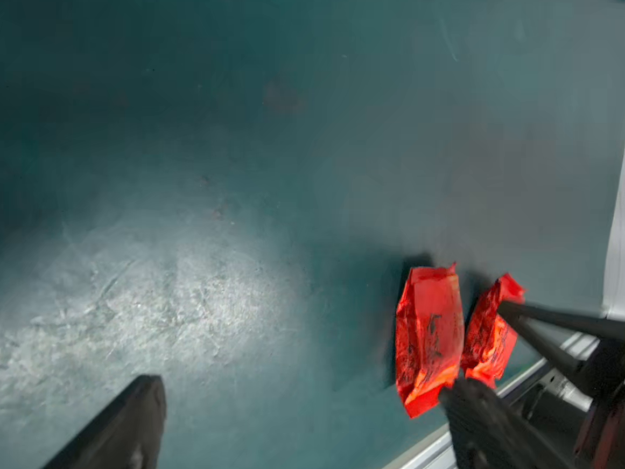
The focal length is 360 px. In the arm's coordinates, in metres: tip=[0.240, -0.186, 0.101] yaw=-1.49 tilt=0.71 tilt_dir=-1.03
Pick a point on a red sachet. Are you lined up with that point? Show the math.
Red sachet: at (430, 322)
Where the gripper would land, going straight down: (189, 282)
Error right in the picture ≈ 0.161 m
Error up in the picture ≈ -0.062 m
Picture right, in the arm's axes = (cos(yaw), sin(yaw)) = (cos(-1.49), sin(-1.49)) = (0.081, -0.997)
Picture up, in the arm's axes = (-sin(yaw), cos(yaw)) = (0.997, 0.081)
Move = error right · picture right + error up · picture up = 0.161 · (0.081, -0.997) + (-0.062) · (0.997, 0.081) = (-0.049, -0.166) m
Goal = tip + move = (0.240, -0.186) + (-0.049, -0.166) = (0.191, -0.352) m
Distance to move = √((-0.049)² + (-0.166)²) = 0.173 m
Lined up (within 0.02 m)? 0.173 ≥ 0.02, so no
